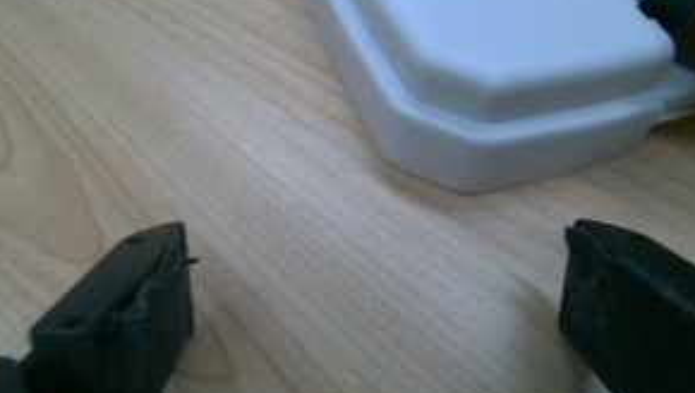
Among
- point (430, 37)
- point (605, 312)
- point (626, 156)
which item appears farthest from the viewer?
point (626, 156)

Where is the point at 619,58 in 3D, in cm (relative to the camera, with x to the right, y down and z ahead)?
(5.3, -2.7, 10.4)

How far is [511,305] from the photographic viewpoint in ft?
0.34

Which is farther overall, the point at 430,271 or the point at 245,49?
the point at 245,49

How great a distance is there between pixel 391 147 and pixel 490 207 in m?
0.03

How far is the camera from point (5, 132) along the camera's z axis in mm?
126

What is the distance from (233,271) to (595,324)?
0.222ft

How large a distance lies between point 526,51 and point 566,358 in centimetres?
6.0

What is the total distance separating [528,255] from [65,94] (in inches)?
4.71

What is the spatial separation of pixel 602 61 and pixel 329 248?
0.215ft

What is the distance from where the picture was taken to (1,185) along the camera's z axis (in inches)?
4.63

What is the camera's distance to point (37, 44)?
142 millimetres

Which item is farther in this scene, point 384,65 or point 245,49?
point 245,49

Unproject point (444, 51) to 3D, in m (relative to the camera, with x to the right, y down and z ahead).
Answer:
(0.019, -0.028, 0.103)

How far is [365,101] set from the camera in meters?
0.12

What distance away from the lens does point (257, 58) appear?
141 millimetres

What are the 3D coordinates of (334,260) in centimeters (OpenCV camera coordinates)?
(-0.3, 1.3, 11.0)

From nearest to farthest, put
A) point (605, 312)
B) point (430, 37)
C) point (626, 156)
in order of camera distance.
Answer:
point (605, 312)
point (430, 37)
point (626, 156)

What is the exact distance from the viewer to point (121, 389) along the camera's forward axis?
0.200ft

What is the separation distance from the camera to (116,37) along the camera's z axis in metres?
0.14

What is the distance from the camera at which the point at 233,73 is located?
0.452 ft

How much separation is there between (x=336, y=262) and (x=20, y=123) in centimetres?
8.7

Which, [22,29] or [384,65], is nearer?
[384,65]
